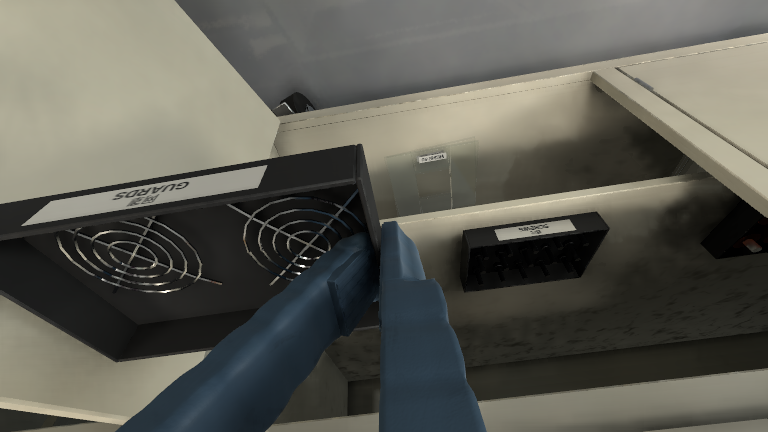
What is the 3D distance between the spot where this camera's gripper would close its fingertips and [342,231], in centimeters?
3.0

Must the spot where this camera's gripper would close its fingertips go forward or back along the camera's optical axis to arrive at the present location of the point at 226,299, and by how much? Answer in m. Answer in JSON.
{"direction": "forward", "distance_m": 0.027}

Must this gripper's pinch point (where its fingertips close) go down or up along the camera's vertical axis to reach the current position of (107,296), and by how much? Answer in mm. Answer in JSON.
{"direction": "down", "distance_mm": 34}

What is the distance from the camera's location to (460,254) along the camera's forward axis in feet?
1.69

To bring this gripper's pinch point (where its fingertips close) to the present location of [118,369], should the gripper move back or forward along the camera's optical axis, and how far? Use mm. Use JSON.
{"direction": "forward", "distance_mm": 39}

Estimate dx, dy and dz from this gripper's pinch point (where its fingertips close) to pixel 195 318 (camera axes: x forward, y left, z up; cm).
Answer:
(3.8, 14.1, -5.6)

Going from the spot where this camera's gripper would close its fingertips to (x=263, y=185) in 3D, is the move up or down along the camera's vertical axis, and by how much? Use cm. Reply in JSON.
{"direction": "up", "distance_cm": 3.4}

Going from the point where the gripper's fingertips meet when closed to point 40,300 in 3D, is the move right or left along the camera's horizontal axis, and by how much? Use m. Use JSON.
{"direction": "left", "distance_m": 0.196}

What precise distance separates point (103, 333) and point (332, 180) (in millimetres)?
208

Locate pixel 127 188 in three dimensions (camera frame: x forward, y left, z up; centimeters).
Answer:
(14.9, 12.4, 1.3)

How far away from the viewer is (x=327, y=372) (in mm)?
774

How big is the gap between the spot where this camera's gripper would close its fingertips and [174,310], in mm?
164

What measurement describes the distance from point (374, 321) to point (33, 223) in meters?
0.18

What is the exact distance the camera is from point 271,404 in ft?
0.35

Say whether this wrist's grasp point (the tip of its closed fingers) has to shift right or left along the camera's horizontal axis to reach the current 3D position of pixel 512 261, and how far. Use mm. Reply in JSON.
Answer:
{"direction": "right", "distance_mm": 223}

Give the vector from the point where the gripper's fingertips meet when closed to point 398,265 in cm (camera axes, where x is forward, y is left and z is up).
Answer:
(-6.0, -0.6, -0.1)

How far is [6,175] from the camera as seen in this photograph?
0.711ft

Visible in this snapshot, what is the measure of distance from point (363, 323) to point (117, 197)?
0.493 ft

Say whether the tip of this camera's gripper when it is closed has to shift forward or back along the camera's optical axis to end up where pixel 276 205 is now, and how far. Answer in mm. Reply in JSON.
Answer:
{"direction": "back", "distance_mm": 26}

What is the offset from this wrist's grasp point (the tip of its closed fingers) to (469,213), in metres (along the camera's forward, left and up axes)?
(0.253, -0.123, 0.024)
